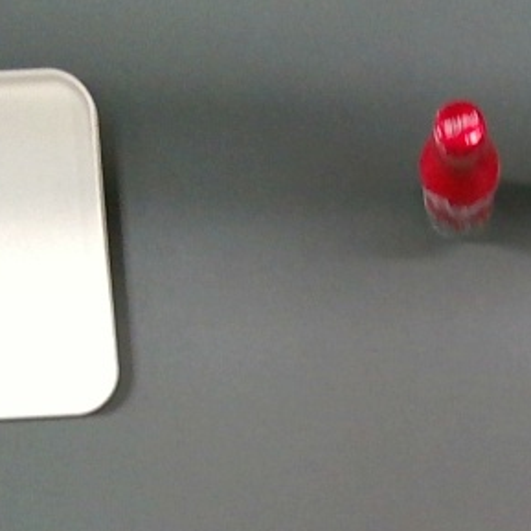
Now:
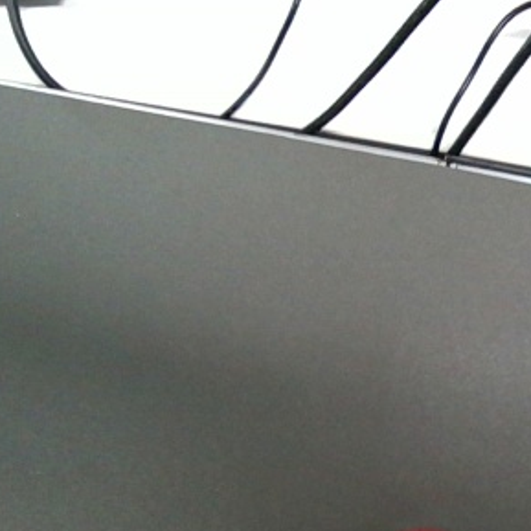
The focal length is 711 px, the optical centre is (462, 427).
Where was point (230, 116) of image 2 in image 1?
out of view
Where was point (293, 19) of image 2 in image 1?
out of view
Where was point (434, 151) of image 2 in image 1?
out of view
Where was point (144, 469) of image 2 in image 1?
[280, 172]
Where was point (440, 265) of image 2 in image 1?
[425, 16]
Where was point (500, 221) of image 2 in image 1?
out of view
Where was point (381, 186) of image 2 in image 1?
out of view
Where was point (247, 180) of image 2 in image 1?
out of view
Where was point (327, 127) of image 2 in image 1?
out of view
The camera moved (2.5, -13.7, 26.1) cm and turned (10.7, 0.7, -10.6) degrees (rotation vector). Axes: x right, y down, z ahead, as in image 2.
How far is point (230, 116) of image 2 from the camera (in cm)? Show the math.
Match in image 1: out of view, so can't triangulate
Estimated depth ≈ 34.6 cm
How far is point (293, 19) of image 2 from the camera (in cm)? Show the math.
Match in image 1: out of view, so can't triangulate
Estimated depth ≈ 35.0 cm
